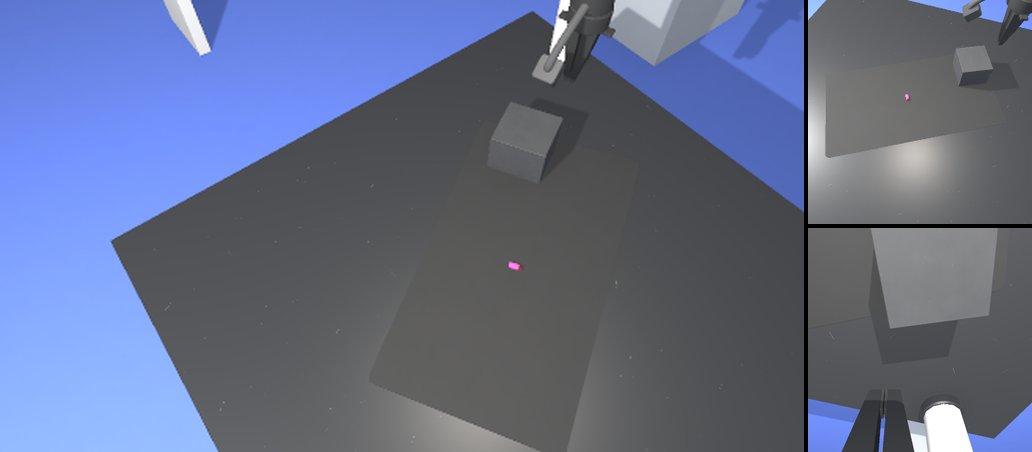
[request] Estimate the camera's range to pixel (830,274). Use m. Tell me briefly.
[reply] Depth: 0.276 m.
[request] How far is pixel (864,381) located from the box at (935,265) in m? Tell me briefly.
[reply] About 0.272 m.
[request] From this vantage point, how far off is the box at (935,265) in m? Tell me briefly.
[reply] Close to 0.200 m.
